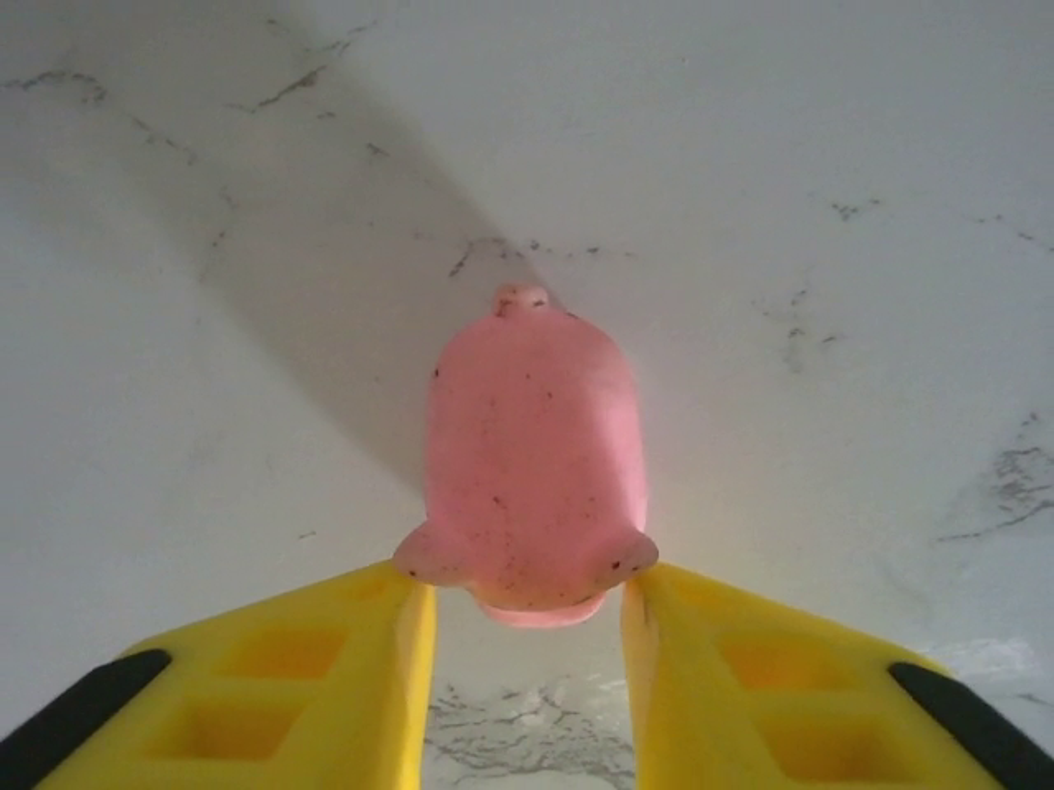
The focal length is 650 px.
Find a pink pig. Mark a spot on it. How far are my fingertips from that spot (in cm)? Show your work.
Where the fingertips would meet: pixel (531, 593), depth: about 9.5 cm
Pink pig: pixel (536, 489), depth: about 8.3 cm
Ahead = object depth - fingertip depth = 8.3 - 9.5 = -1.2 cm
Right of the fingertips: about 0.0 cm
Down from the fingertips: about -1.7 cm
Straight-line distance = sqrt(ahead^2 + right^2 + down^2) = sqrt((-1.2)^2 + 0.0^2 + (-1.7)^2) = 2.1 cm
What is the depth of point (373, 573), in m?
0.083
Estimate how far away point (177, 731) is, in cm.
5.6
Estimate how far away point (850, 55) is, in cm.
9.3
